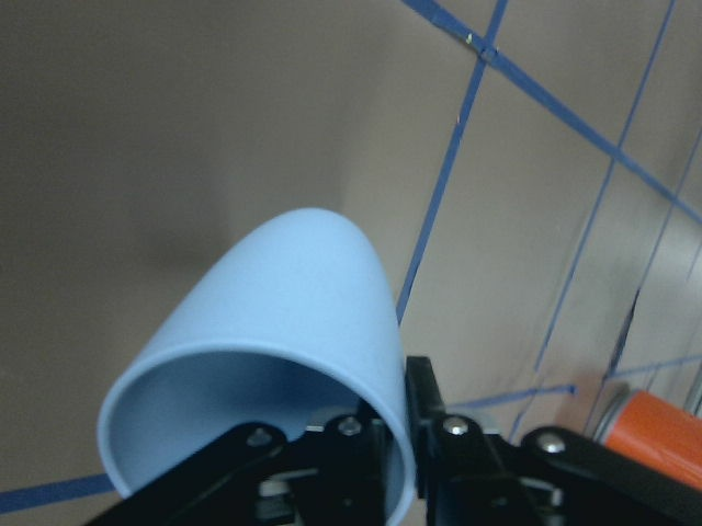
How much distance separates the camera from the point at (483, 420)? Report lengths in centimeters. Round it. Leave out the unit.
12

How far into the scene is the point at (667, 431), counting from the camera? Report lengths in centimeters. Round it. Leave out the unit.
63

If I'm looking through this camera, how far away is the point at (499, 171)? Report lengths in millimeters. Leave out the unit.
330

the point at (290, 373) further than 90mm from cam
yep

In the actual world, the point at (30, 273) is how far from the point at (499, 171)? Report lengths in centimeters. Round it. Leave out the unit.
27

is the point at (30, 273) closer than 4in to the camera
nope

